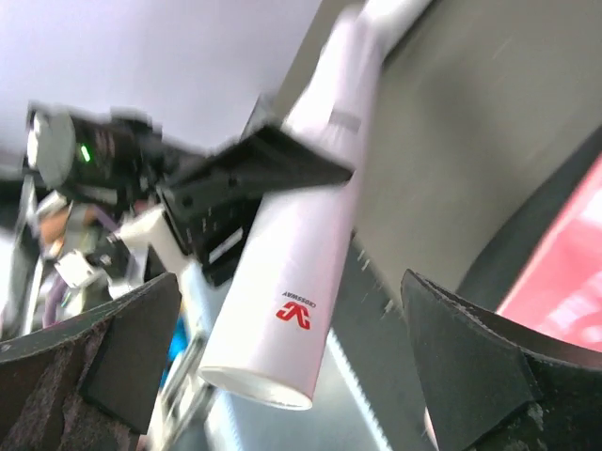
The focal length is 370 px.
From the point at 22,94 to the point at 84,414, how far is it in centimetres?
77.9

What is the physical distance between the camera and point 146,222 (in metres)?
0.253

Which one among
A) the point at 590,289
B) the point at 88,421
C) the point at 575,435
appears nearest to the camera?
the point at 575,435

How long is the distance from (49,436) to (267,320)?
11.5cm

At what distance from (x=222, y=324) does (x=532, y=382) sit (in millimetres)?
147

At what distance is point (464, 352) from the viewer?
0.095m

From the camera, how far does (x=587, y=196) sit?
11.30 inches

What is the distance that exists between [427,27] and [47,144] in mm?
447

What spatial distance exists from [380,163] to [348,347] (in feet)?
0.842

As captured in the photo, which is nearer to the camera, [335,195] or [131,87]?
[335,195]

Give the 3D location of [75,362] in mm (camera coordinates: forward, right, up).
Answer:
(77, -48, -28)

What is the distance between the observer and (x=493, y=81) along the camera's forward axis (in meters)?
0.388

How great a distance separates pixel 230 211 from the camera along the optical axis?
0.906ft

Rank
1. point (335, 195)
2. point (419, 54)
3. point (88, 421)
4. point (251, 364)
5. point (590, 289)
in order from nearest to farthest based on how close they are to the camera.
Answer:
point (88, 421) → point (251, 364) → point (335, 195) → point (590, 289) → point (419, 54)

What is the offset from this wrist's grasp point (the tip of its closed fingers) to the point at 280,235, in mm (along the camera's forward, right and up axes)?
(71, -8, 16)

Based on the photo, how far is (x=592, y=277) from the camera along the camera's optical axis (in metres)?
0.278

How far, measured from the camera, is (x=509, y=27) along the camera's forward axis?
38.0cm

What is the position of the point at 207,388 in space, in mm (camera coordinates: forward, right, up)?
(800, -204, -349)

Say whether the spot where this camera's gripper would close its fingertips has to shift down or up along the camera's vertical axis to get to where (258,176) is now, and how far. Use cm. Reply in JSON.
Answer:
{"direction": "up", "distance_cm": 5.6}

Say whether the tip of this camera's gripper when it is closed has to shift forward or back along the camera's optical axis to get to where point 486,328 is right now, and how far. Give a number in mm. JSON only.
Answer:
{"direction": "back", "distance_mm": 59}

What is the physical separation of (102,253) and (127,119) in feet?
0.572

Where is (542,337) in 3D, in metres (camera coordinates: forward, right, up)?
(0.086, 0.057, -0.026)

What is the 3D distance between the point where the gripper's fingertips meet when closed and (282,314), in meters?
0.042

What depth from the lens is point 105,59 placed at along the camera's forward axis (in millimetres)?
663

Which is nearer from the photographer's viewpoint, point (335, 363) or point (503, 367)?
point (503, 367)

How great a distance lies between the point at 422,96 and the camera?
1.512 feet

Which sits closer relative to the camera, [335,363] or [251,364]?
[251,364]
